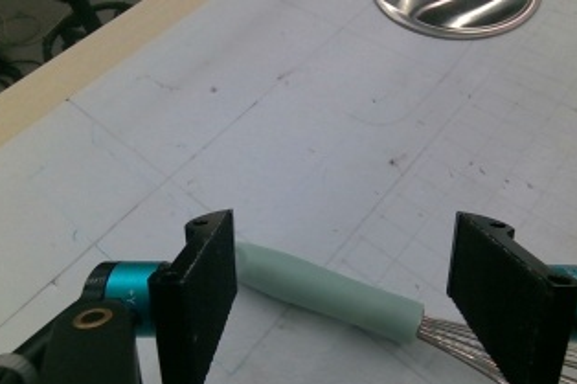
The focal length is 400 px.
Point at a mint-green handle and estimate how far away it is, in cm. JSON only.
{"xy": [276, 272], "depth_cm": 21.9}
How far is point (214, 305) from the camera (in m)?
0.09
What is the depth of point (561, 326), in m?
0.07
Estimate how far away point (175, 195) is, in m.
0.27
